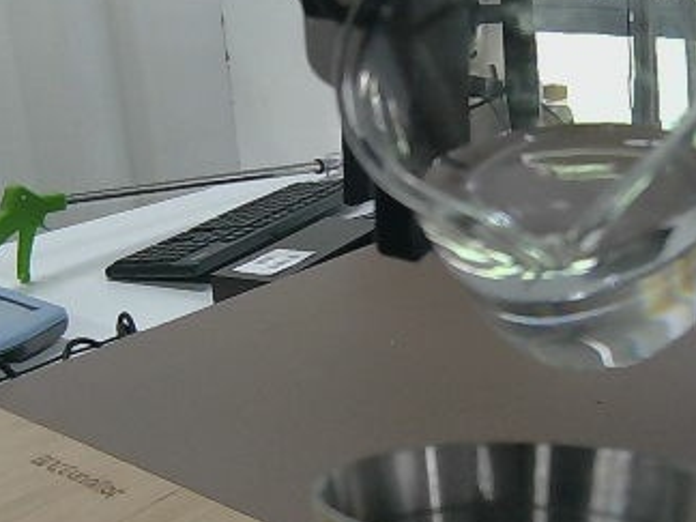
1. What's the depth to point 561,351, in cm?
14.4 cm
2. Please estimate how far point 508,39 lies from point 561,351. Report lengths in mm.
45 mm
